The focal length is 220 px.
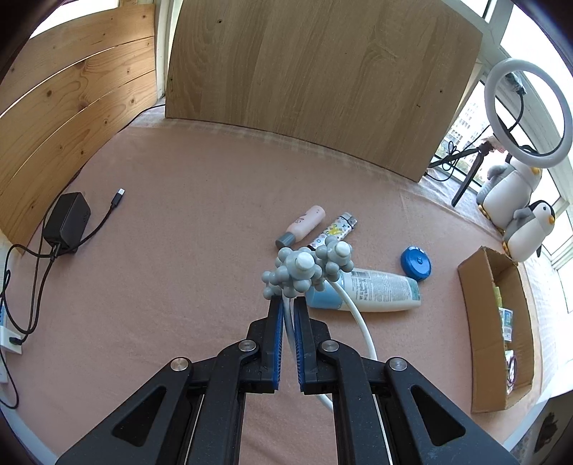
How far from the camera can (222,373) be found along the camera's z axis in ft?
0.193

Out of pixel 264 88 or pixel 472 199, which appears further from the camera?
pixel 472 199

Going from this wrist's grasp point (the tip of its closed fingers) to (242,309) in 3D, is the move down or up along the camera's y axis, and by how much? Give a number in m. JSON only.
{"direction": "down", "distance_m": 0.026}

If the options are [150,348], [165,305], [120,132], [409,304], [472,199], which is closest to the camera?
[150,348]

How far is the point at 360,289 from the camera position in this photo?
0.657 ft

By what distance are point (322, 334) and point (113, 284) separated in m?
0.210

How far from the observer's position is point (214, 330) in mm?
178

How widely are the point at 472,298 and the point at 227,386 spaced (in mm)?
361

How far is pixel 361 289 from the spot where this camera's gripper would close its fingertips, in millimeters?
100

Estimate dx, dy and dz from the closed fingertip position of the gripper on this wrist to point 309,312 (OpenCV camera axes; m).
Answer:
(0.022, 0.033, 0.077)

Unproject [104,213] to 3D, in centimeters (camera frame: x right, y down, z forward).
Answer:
(-23.4, -3.8, 20.7)

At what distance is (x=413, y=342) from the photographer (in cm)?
21.0

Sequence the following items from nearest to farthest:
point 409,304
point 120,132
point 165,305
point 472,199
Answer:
point 165,305
point 409,304
point 120,132
point 472,199

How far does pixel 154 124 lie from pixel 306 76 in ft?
0.985

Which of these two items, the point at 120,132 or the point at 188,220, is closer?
the point at 188,220

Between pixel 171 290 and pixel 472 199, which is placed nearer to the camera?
pixel 171 290

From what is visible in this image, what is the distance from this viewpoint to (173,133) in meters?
0.319

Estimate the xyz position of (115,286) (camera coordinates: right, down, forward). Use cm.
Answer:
(-17.4, 4.4, 17.0)

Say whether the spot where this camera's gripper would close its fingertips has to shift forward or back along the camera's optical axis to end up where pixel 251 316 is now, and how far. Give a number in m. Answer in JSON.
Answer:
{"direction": "forward", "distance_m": 0.062}

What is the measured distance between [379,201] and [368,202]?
1.03 inches

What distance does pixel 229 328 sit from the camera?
18.2cm

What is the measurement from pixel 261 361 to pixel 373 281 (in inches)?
6.78

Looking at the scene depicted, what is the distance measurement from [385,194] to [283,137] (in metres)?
0.210

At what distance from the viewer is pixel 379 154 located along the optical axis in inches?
15.02

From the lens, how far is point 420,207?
0.357 meters

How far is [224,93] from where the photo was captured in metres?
0.320

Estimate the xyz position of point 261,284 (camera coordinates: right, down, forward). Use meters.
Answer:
(-0.026, 0.040, 0.211)
